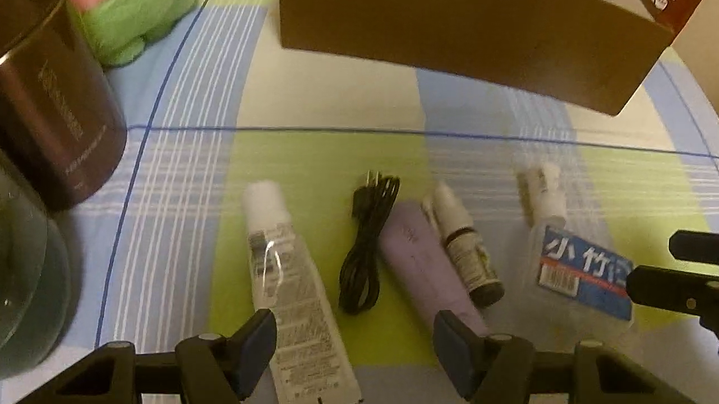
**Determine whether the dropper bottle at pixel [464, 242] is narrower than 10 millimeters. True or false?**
False

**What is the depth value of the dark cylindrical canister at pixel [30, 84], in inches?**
6.7 inches

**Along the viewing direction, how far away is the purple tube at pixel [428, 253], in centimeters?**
24.7 centimeters

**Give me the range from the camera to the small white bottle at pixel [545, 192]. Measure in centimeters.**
27.6 centimeters

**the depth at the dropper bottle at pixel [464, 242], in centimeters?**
25.1 centimeters

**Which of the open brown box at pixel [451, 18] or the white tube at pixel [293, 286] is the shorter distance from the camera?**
The white tube

